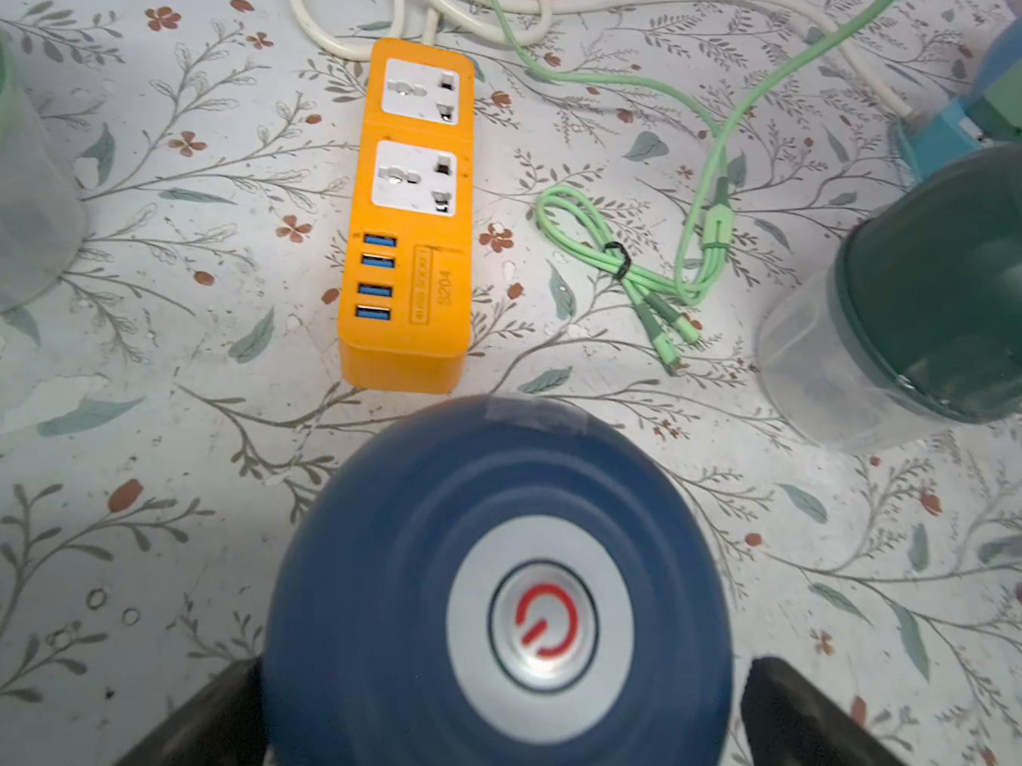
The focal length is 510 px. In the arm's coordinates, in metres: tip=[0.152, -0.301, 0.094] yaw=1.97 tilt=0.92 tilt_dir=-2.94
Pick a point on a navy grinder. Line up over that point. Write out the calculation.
Navy grinder: at (496, 614)
Going straight down, the gripper lands at: (520, 683)
Gap right in the image ≈ -0.010 m
Gap up in the image ≈ 0.010 m
Image right, in the arm's axes = (cos(yaw), sin(yaw)) = (cos(1.97), sin(1.97)) = (-0.389, 0.921)
Image up, in the arm's axes = (-sin(yaw), cos(yaw)) = (-0.921, -0.389)
Move = gap right * image right + gap up * image up = -0.010 * (-0.389, 0.921) + 0.010 * (-0.921, -0.389) = (-0.005, -0.013) m
Target = tip + move = (0.152, -0.301) + (-0.005, -0.013) = (0.147, -0.314) m
Distance to move = sqrt((-0.005)^2 + (-0.013)^2) = 0.014 m
Lined up before moving (within 0.02 m)? 0.014 < 0.02, so yes
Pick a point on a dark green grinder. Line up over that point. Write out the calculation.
Dark green grinder: at (992, 295)
Going straight down, the gripper lands at: (520, 683)
Gap right in the image ≈ 0.157 m
Gap up in the image ≈ 0.103 m
Image right, in the arm's axes = (cos(yaw), sin(yaw)) = (cos(1.97), sin(1.97)) = (-0.389, 0.921)
Image up, in the arm's axes = (-sin(yaw), cos(yaw)) = (-0.921, -0.389)
Move = gap right * image right + gap up * image up = 0.157 * (-0.389, 0.921) + 0.103 * (-0.921, -0.389) = (-0.156, 0.105) m
Target = tip + move = (0.152, -0.301) + (-0.156, 0.105) = (-0.004, -0.196) m
Distance to move = sqrt((-0.156)^2 + 0.105^2) = 0.188 m
Lined up before moving (within 0.02 m)? 0.188 >= 0.02, so no
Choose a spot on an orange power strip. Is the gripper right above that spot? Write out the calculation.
Orange power strip: at (412, 208)
Going straight down, the gripper lands at: (520, 683)
Gap right in the image ≈ -0.030 m
Gap up in the image ≈ 0.155 m
Image right, in the arm's axes = (cos(yaw), sin(yaw)) = (cos(1.97), sin(1.97)) = (-0.389, 0.921)
Image up, in the arm's axes = (-sin(yaw), cos(yaw)) = (-0.921, -0.389)
Move = gap right * image right + gap up * image up = -0.030 * (-0.389, 0.921) + 0.155 * (-0.921, -0.389) = (-0.131, -0.088) m
Target = tip + move = (0.152, -0.301) + (-0.131, -0.088) = (0.021, -0.389) m
Distance to move = sqrt((-0.131)^2 + (-0.088)^2) = 0.158 m
Lined up (within 0.02 m)? 0.158 >= 0.02, so no
